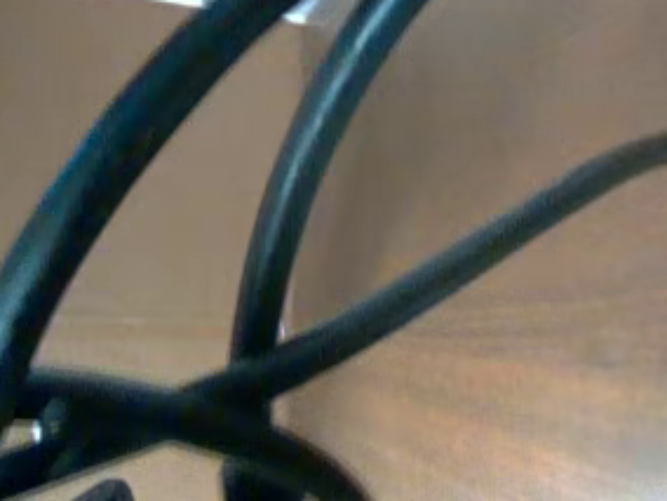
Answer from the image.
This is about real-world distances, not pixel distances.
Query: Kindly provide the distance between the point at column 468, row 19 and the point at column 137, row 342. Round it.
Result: My estimate is 58 cm.
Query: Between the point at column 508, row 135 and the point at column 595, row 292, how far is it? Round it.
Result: About 15 cm, straight-line.
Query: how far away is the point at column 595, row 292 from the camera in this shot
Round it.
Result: Estimated at 41 cm.
